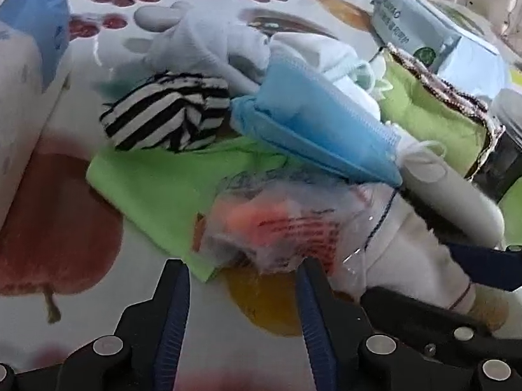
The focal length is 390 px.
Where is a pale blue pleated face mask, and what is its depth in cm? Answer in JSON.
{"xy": [299, 114], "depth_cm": 15.4}
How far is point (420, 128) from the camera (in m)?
0.24
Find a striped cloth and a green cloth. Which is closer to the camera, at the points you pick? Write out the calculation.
Striped cloth: at (176, 112), depth ≈ 16.7 cm
Green cloth: at (409, 106), depth ≈ 25.0 cm
Comparison: 16.7 < 25.0
Answer: striped cloth
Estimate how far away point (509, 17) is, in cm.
58.9
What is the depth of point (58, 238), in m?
0.16
